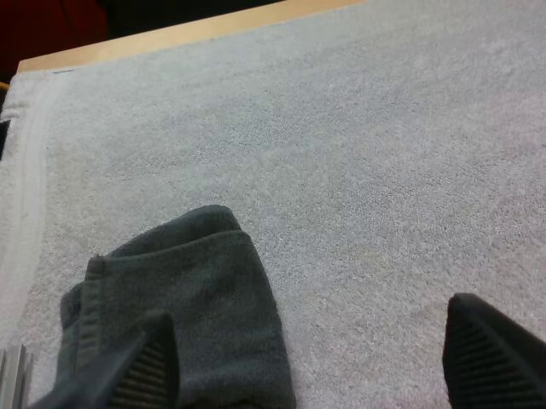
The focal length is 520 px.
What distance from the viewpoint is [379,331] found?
283 millimetres

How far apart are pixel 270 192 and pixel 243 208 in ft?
0.071

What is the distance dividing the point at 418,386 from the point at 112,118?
1.011ft

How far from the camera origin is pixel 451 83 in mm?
391

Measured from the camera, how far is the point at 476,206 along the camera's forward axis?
32.5 centimetres

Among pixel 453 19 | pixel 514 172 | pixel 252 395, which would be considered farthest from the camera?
pixel 453 19

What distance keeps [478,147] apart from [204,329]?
0.707 ft

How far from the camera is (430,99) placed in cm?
38.5

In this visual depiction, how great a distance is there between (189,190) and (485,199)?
0.195 metres

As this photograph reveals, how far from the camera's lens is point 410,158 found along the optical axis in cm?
35.4

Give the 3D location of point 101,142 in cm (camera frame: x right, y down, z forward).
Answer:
(-14.2, -5.5, 40.7)

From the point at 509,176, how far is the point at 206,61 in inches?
10.38

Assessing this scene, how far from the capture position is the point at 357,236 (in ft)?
1.055

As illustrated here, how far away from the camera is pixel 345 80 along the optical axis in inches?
16.11

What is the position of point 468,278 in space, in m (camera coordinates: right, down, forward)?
(0.105, 0.037, 0.297)

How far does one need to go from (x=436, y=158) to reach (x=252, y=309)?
161mm

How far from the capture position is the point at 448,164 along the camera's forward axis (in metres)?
0.347

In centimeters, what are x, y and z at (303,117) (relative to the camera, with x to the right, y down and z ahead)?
(1.5, -7.2, 39.1)

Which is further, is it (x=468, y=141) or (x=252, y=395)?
(x=468, y=141)

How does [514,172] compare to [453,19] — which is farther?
[453,19]

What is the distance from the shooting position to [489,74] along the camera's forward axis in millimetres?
391

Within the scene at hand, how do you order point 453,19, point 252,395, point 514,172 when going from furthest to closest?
point 453,19 > point 514,172 > point 252,395
